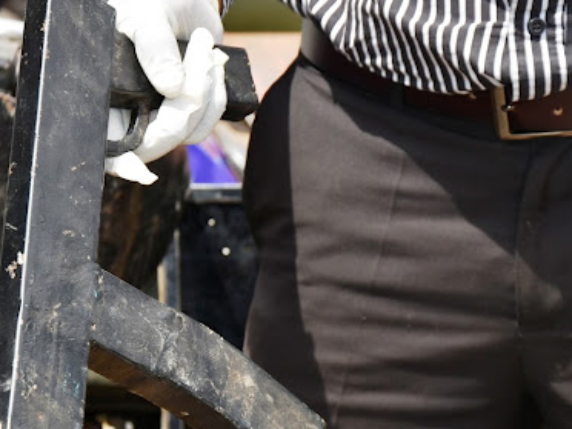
The silver belt buckle at column 506, row 122 is less than 3 metres from camera, true? (yes/no) Answer: yes
The surface at column 340, row 236 is less than 1 metre from camera, true? (yes/no) Answer: no
The surface at column 272, row 322 is less than 3 metres from camera, true? (yes/no) Answer: yes
The surface at column 562, row 248 is less than 2.6 metres from camera, true? (yes/no) Answer: yes
The surface at column 203, row 60 is less than 0.7 metres from camera, true? (yes/no) Answer: no
Say how far the surface at column 562, row 248 is from the silver belt buckle at column 506, row 122. Roughly is fine. Answer: ~0.1 metres
